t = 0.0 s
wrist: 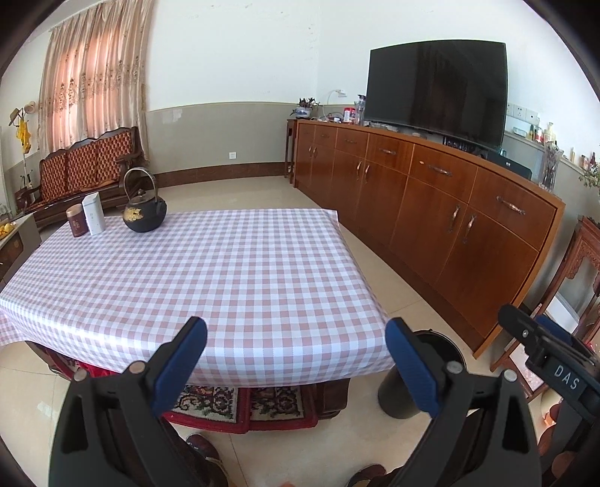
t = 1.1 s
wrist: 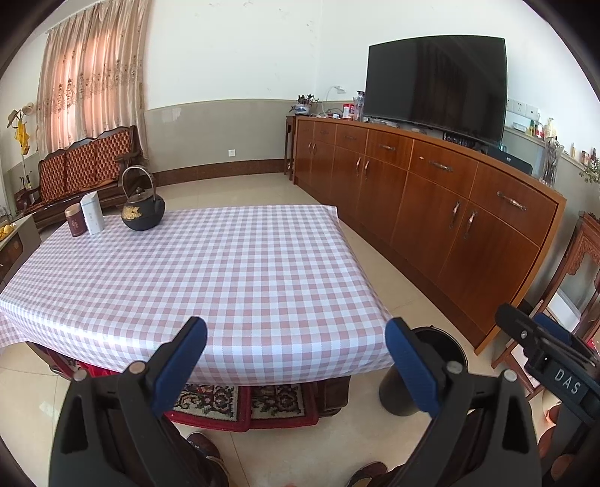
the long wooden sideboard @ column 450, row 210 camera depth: 0.8 metres
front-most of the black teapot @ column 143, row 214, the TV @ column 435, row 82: The black teapot
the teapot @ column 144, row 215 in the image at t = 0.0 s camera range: 0.5 metres
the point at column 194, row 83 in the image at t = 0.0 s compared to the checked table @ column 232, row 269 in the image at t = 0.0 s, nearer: The checked table @ column 232, row 269 in the image at t = 0.0 s
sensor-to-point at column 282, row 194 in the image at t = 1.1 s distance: 2.2 metres
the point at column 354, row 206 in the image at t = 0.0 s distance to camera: 1.5 metres
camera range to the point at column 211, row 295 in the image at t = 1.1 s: 0.4 metres
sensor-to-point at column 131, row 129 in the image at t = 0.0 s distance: 1.8 metres
